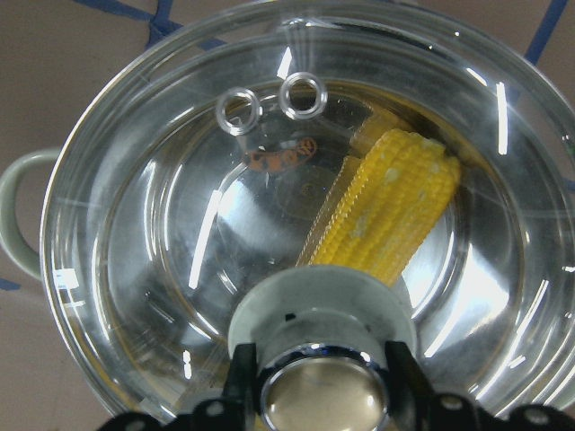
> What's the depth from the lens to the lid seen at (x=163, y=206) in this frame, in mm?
Looking through the camera, the lid seen at (x=163, y=206) is about 256 millimetres away.
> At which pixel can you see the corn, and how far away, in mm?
(x=387, y=215), 221 millimetres
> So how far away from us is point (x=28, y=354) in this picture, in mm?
From the lens, point (x=28, y=354) is about 368 millimetres away.
